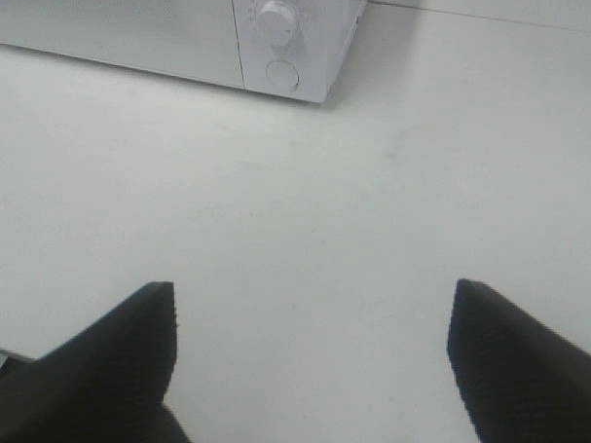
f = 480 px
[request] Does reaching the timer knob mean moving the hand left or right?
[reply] Left, judging by the image.
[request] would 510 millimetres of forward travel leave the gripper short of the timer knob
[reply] Nope
